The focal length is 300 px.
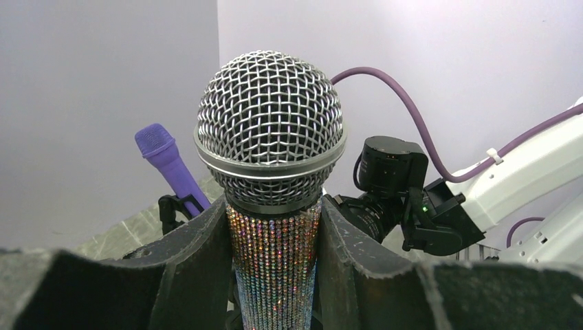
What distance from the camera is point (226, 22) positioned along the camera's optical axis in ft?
2.62

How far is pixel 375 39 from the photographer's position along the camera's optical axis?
634 mm

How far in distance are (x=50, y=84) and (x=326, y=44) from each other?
1.815 feet

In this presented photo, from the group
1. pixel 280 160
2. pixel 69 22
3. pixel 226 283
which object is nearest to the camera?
pixel 280 160

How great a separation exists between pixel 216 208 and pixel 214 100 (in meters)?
0.05

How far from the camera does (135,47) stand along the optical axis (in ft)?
2.09

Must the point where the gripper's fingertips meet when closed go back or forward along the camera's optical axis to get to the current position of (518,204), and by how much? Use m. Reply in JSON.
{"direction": "forward", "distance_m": 0.160}

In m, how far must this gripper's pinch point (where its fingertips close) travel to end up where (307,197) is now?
0.05

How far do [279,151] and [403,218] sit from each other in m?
0.30

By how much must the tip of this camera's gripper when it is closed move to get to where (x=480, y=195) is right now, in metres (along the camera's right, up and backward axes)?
(0.205, -0.013, -0.160)

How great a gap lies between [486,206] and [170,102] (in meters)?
0.70

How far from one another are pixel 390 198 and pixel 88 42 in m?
0.61

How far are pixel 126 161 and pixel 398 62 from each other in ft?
2.11

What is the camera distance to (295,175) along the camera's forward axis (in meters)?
0.09

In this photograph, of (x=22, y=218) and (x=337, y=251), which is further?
(x=22, y=218)

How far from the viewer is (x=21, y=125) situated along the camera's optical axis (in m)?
0.50

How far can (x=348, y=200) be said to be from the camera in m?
0.32

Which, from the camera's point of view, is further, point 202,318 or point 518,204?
point 518,204

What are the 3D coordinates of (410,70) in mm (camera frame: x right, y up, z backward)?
(253, 203, -622)

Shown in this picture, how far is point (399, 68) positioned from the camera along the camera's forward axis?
63.1 cm

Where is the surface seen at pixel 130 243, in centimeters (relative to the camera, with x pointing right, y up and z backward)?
(-34.0, -16.2, -62.7)

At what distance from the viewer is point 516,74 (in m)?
0.54

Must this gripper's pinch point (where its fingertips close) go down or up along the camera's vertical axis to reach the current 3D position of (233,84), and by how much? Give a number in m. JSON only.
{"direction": "up", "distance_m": 0.041}

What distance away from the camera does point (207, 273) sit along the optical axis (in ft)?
0.31

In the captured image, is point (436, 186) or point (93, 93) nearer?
point (436, 186)

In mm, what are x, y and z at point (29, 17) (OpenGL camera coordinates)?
(-424, 242, -477)

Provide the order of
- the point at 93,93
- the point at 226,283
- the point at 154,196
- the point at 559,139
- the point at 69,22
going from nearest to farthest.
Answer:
1. the point at 226,283
2. the point at 559,139
3. the point at 69,22
4. the point at 93,93
5. the point at 154,196
